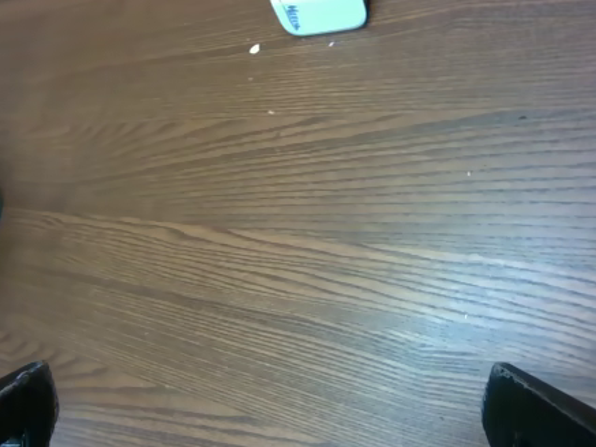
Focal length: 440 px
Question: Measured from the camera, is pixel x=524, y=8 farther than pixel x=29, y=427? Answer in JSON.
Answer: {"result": true}

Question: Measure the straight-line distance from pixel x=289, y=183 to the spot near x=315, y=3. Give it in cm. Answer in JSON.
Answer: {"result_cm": 17.1}

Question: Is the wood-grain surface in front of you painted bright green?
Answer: No, the wood-grain surface is brown.

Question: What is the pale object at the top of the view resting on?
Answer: The pale object is on the brown wood-grain surface.

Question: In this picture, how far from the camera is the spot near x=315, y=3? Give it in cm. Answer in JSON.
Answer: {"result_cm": 41.7}

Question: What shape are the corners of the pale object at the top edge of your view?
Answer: Rounded

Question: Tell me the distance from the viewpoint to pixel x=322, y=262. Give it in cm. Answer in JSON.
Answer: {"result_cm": 39.4}

